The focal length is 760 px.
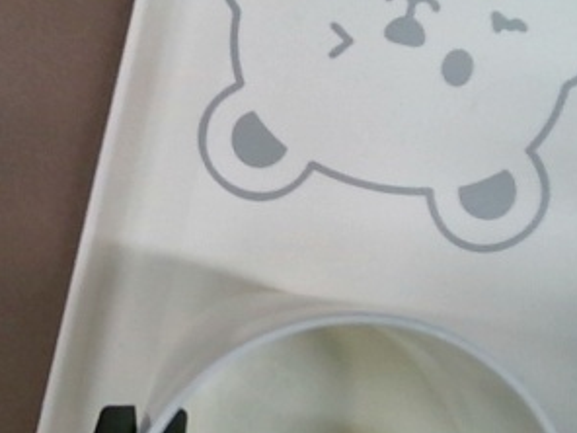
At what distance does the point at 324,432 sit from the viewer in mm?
210

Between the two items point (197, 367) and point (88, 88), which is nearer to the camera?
point (197, 367)

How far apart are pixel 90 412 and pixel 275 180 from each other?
3.15 inches

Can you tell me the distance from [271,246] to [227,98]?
0.04 m

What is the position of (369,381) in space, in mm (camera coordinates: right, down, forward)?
(21, 44, 209)

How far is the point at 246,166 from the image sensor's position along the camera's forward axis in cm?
20.2

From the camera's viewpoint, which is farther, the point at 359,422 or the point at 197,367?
the point at 359,422

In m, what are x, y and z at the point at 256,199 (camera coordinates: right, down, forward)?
(-0.009, -0.004, 0.203)

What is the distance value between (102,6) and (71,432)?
11.5 centimetres

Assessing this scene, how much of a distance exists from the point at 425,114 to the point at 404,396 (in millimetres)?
75

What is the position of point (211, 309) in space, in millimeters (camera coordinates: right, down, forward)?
(-21, 25, 203)

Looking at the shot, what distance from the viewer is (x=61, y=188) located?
200mm

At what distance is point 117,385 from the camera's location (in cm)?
20.1

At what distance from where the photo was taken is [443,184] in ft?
0.68

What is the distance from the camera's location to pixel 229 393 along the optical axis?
0.674 ft

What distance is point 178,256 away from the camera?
201 millimetres

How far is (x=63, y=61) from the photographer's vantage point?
19.8cm

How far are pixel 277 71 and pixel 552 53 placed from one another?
0.07 meters

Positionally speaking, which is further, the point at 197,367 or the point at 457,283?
the point at 457,283

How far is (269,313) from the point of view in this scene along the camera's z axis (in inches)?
7.54
